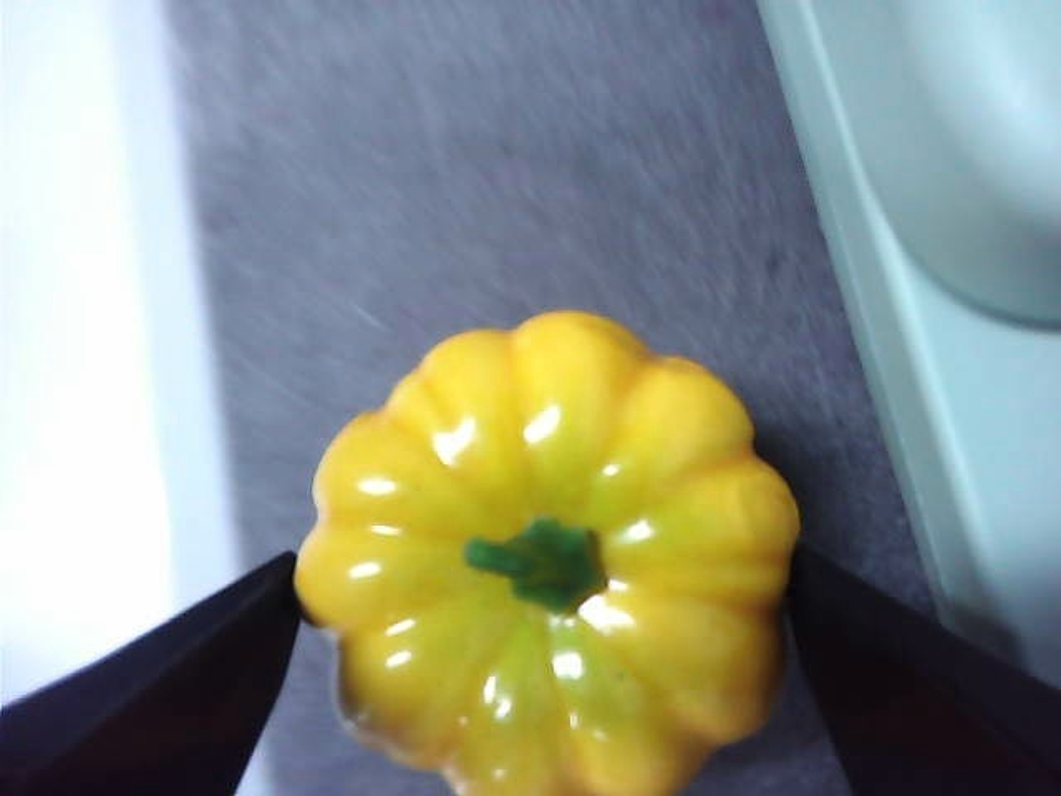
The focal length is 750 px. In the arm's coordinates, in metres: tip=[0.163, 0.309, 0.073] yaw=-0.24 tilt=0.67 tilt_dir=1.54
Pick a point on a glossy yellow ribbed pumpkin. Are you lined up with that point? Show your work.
Glossy yellow ribbed pumpkin: at (547, 563)
Going straight down, the gripper lands at: (549, 574)
Error right in the image ≈ 0.004 m
Error up in the image ≈ 0.001 m
Image right, in the arm's axes = (cos(yaw), sin(yaw)) = (cos(-0.24), sin(-0.24)) = (0.971, -0.238)
Image up, in the arm's axes = (-sin(yaw), cos(yaw)) = (0.238, 0.971)
Move = error right · image right + error up · image up = 0.004 · (0.971, -0.238) + 0.001 · (0.238, 0.971) = (0.004, 0.000) m
Goal = tip + move = (0.163, 0.309) + (0.004, 0.000) = (0.167, 0.309) m
Length of the move = √(0.004² + 0.000²) = 0.004 m
Lined up (within 0.02 m)? 0.004 < 0.02, so yes
